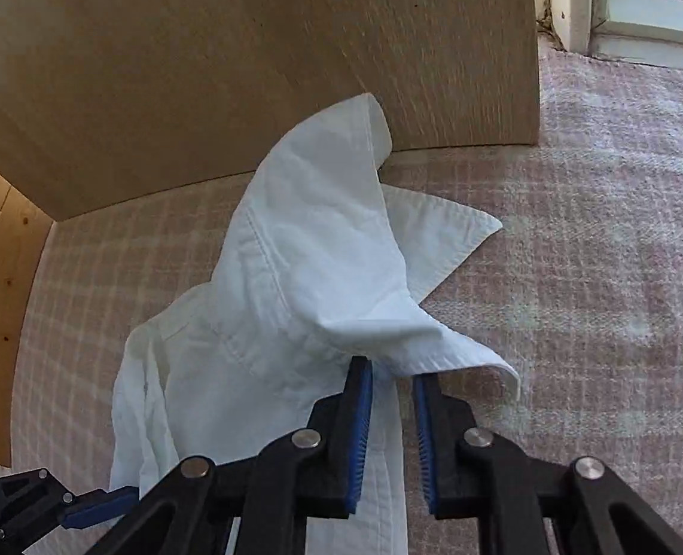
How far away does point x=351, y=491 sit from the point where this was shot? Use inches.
Maybe 2.6 in.
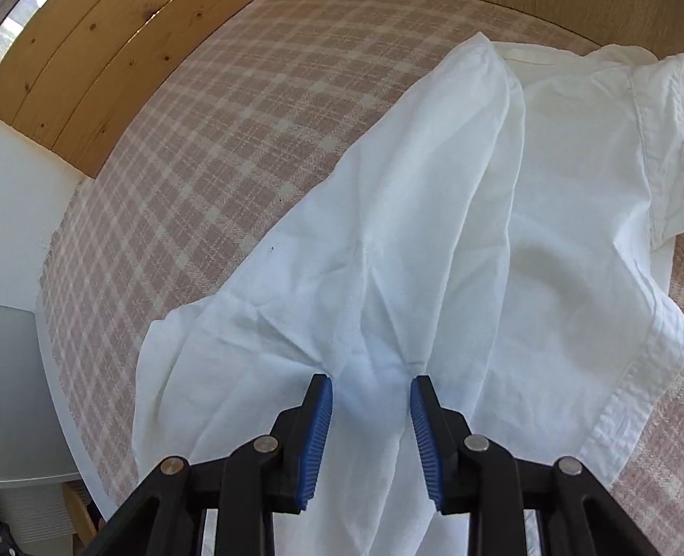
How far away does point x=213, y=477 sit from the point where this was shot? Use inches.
Maybe 2.7 in.
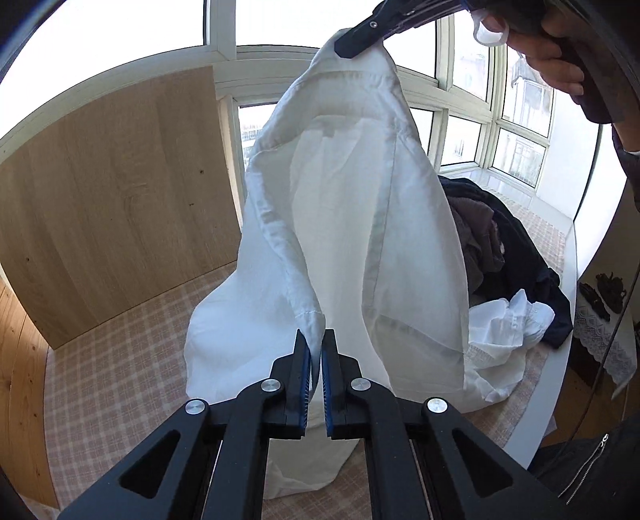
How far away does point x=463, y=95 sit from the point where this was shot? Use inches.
Maybe 31.1 in.
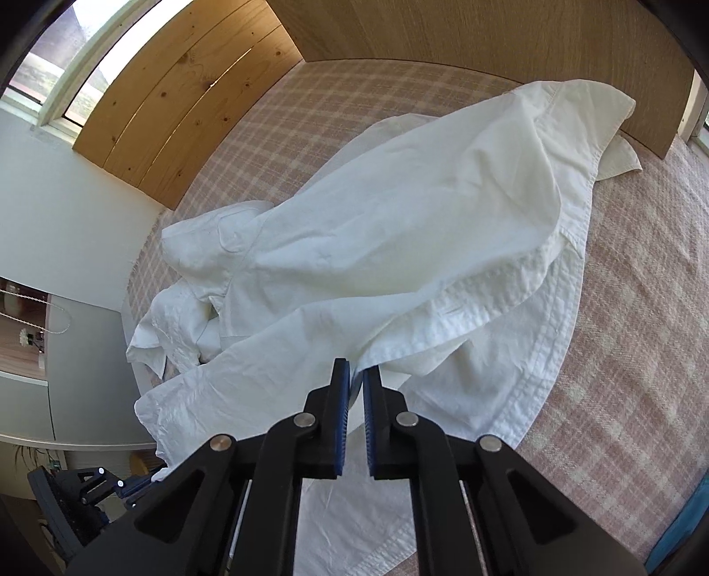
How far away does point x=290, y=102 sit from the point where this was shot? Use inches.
Maybe 13.2 in.
